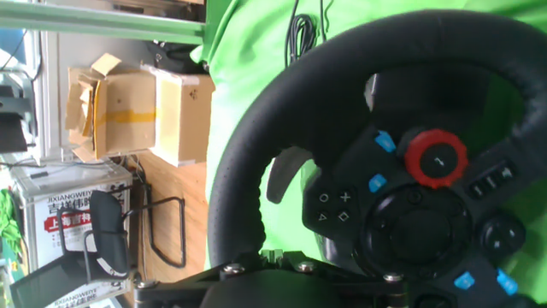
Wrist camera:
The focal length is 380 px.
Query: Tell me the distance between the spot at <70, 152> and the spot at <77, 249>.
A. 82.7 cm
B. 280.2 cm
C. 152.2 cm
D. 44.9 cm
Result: C
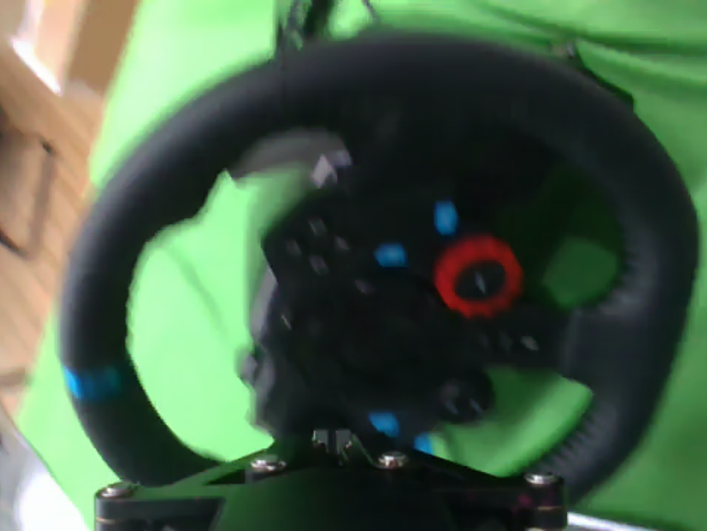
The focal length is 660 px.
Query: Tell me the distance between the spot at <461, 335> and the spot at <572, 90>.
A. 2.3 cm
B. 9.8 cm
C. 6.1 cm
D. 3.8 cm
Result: B
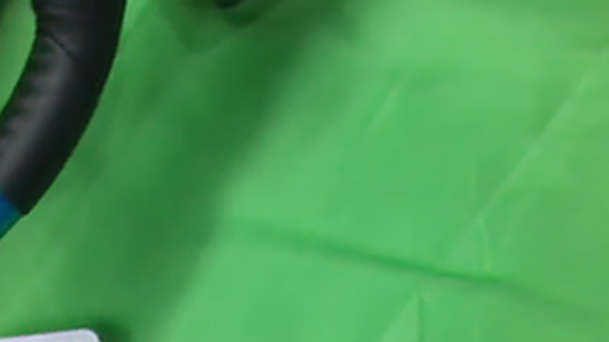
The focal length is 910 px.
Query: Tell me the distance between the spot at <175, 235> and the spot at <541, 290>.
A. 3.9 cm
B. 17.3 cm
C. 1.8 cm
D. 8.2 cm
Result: B
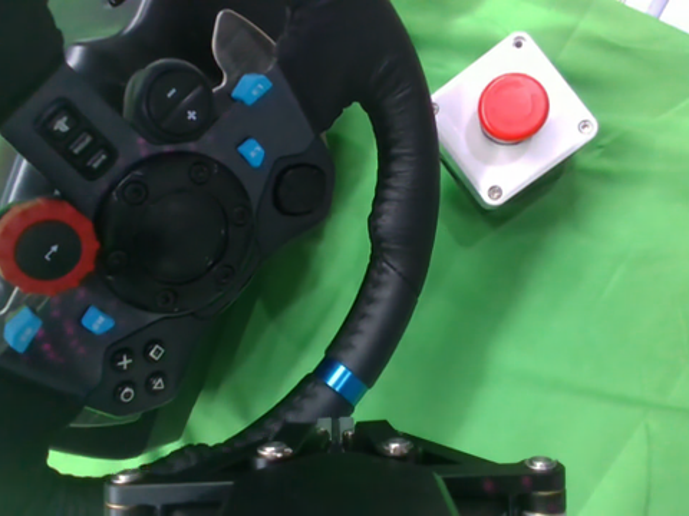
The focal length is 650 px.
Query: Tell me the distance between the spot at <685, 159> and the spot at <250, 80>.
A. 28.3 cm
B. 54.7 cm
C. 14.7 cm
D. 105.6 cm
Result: A
